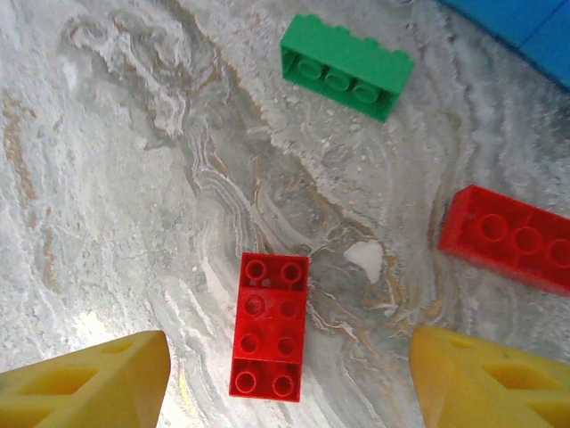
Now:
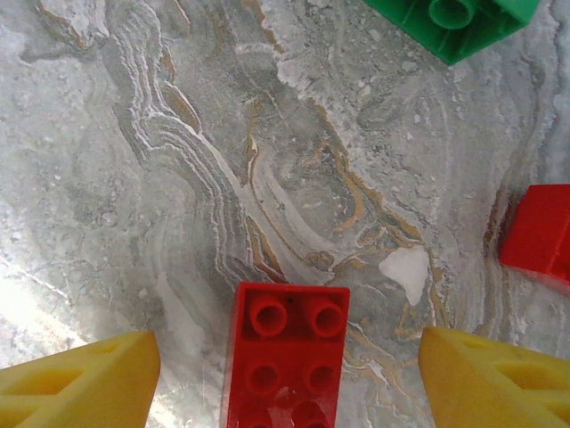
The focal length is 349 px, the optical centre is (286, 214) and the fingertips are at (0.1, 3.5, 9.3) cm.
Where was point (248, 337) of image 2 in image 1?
[245, 285]
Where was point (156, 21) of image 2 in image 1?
[206, 124]
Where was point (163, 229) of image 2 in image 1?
[206, 231]
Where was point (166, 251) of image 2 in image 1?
[208, 244]
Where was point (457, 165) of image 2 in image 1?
[397, 184]
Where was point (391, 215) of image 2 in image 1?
[350, 219]
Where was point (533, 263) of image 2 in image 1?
[451, 243]
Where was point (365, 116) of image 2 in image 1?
[327, 159]
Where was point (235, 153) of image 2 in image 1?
[247, 187]
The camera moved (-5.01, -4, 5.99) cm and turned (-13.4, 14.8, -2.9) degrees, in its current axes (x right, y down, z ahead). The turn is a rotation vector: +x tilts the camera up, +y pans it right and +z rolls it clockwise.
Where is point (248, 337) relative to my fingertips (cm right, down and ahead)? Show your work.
In image 1: (245, 285)
Lens distortion: small
With the camera's turn undone = (245, 285) rotated by (13.4, -14.8, 2.9) degrees = (148, 199)
Disparity in y = 199 − 337 = -138 px
Pixels from centre = 199 − 214 = -15 px
Depth = (focal length × move down − pixels from centre × move ahead) / disparity = (349 × (-4) − (-15) × 5.99) / (-138) = (-1396 − (-89.85)) / (-138) = -1306.15 / (-138) = 9.5 cm
Right of the camera = (x − centre x) × depth / focal length = (248 − 286) × 9.5 / 349 = -1.0 cm
Down from the camera = (y − centre y) × depth / focal length = (337 − 214) × 9.5 / 349 = 3.3 cm
Offset = (right, down, depth) − fingertips = (-1.0, 3.3, 9.5) − (0.1, 3.5, 9.3) = (-1.1, -0.2, 0.2) cm
Would the fingertips close on that exact spot? yes
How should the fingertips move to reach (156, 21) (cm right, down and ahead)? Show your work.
In image 1: (206, 124)
Lens distortion: small
With the camera's turn undone = (206, 124) rotated by (13.4, -14.8, 2.9) degrees = (96, 6)
Disparity in x = 96 − 156 = -60 px
Pixels from centre = 96 − 286 = -190 px
Depth = (focal length × move right − pixels from centre × move ahead) / disparity = (349 × (-5.01) − (-190) × 5.99) / (-60) = (-1748.49 − (-1138.1)) / (-60) = -610.39 / (-60) = 10.2 cm
Right of the camera = (x − centre x) × depth / focal length = (156 − 286) × 10.2 / 349 = -3.8 cm
Down from the camera = (y − centre y) × depth / focal length = (21 − 214) × 10.2 / 349 = -5.6 cm
Offset = (right, down, depth) − fingertips = (-3.8, -5.6, 10.2) − (0.1, 3.5, 9.3) = (-3.9, -9.1, 0.9) cm
Would the fingertips close on that exact spot? no
